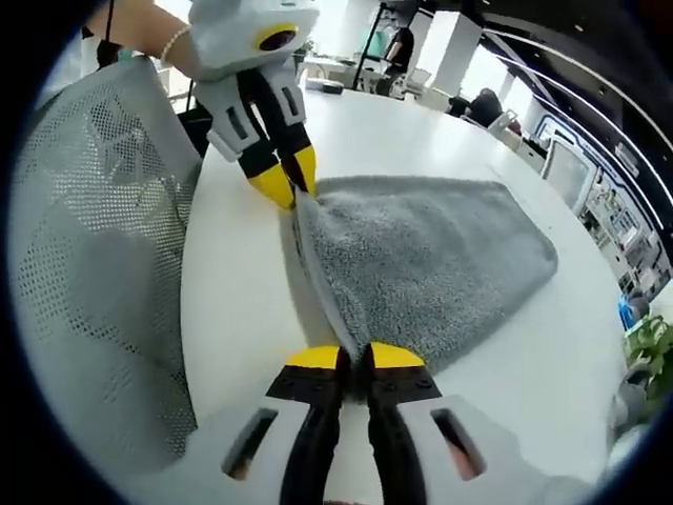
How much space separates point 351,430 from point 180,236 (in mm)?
191

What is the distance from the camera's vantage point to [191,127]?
54.1 cm

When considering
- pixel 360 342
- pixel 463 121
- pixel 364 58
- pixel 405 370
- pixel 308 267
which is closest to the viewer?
pixel 405 370

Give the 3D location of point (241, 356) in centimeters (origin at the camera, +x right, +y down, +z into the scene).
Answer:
(-6.1, 6.2, 10.4)

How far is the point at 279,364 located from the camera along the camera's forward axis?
107 mm

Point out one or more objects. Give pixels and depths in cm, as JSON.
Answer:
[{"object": "towel", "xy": [432, 264], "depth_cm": 16.8}]

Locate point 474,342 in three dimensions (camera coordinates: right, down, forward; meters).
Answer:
(0.093, 0.071, 0.134)

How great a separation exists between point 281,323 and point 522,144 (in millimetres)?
2998

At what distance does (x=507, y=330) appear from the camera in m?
0.151

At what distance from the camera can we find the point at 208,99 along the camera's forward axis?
106 millimetres

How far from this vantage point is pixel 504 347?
0.139m

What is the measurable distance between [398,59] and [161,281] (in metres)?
3.115

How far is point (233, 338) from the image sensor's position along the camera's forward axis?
4.31 inches

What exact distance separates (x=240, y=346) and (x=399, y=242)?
0.136 meters

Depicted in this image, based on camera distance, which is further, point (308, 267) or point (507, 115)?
point (507, 115)

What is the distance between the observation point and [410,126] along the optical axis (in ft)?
1.506

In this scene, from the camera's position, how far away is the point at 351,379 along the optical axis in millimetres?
106

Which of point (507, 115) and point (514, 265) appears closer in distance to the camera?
point (514, 265)
